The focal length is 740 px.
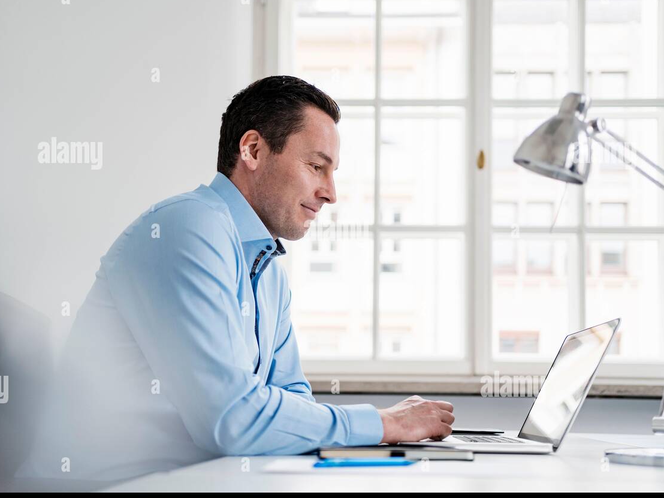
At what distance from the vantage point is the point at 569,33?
2624 mm

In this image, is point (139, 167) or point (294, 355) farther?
point (139, 167)

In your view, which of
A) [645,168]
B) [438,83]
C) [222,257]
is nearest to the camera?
[222,257]

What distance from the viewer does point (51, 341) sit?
243 centimetres

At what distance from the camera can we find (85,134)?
8.35 feet

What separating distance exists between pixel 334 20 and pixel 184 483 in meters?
2.30

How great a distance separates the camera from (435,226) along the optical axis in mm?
2570

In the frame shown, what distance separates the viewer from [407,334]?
47.8ft

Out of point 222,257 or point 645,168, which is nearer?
point 222,257

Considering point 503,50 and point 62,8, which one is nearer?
point 62,8

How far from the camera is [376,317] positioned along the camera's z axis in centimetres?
253

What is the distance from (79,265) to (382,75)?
1246mm

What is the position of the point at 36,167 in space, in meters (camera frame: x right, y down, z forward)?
(-1.01, -0.28, 2.54)

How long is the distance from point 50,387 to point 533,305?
14.1 metres

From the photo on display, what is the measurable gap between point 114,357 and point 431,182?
12338mm

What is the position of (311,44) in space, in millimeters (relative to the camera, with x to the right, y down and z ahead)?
(-442, -4518, 16412)

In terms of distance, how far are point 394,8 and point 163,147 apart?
0.99 metres

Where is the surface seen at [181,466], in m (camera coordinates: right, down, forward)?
(-0.25, 0.36, 1.21)

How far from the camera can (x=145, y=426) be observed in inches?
49.2

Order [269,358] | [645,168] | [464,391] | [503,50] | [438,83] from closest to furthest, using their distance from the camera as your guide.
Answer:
[269,358] < [464,391] < [645,168] < [503,50] < [438,83]

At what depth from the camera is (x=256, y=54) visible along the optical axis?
102 inches

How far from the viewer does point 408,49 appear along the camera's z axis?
713 inches

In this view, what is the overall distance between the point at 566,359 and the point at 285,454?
646mm
